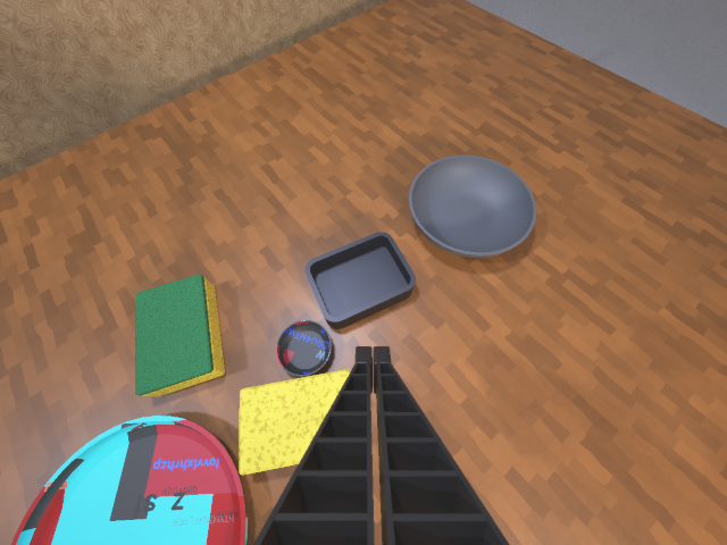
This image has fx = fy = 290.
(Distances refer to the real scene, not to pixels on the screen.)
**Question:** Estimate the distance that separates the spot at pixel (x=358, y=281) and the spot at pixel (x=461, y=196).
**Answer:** Around 0.163 m.

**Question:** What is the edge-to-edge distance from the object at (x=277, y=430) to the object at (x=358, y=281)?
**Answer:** Around 0.042 m.

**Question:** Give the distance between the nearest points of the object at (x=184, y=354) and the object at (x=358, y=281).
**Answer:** Around 0.096 m.

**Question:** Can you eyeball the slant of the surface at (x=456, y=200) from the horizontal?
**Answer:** Around 0 deg.

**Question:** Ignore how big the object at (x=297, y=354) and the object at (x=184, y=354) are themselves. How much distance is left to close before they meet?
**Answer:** Around 0.051 m.

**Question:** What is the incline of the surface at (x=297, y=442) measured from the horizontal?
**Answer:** Around 0 deg.

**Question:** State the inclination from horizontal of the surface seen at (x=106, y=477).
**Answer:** Around 0 deg.

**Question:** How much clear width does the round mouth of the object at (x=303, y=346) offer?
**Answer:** Around 0.048 m.

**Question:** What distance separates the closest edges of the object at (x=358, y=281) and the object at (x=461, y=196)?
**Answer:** Around 0.028 m.

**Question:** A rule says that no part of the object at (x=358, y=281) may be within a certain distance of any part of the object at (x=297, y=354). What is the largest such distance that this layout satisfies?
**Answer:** Around 0.006 m.

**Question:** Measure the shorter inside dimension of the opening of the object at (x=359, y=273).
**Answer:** Around 0.062 m.

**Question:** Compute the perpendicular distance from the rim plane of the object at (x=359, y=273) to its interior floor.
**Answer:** Around 0.020 m.

